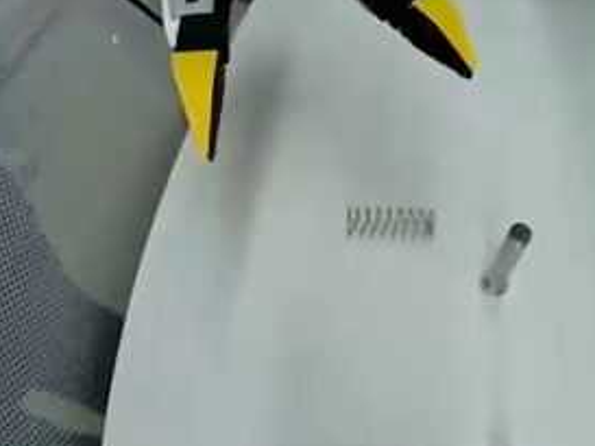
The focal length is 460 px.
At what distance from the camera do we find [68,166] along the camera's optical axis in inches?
10.91

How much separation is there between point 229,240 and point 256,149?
72 mm

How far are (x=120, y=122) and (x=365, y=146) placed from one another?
6.86 inches

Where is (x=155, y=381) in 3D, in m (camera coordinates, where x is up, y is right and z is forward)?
(-0.085, -0.083, 0.242)

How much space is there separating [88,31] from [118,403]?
0.25 metres

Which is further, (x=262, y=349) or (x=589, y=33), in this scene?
(x=589, y=33)

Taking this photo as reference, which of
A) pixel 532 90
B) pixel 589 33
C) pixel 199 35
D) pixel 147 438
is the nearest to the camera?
pixel 199 35

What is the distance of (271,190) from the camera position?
0.30 m

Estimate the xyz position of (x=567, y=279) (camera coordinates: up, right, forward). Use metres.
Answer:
(-0.030, 0.156, 0.234)

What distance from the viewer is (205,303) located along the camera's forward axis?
0.26 metres

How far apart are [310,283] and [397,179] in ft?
0.29

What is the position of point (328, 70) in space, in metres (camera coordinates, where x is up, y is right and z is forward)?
(0.121, 0.020, 0.354)

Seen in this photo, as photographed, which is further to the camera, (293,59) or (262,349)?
(293,59)

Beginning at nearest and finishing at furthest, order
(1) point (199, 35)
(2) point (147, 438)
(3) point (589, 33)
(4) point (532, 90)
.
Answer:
(1) point (199, 35) → (2) point (147, 438) → (4) point (532, 90) → (3) point (589, 33)

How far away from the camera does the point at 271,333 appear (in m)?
0.25

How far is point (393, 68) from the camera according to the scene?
0.35 metres

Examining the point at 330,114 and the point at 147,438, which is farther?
the point at 330,114

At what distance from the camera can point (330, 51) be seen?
0.37 metres

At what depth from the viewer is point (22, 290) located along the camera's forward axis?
0.788 ft

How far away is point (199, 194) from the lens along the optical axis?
0.30 m

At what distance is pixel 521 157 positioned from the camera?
0.935 feet

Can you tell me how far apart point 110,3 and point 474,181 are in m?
0.29

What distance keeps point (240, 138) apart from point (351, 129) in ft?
0.26
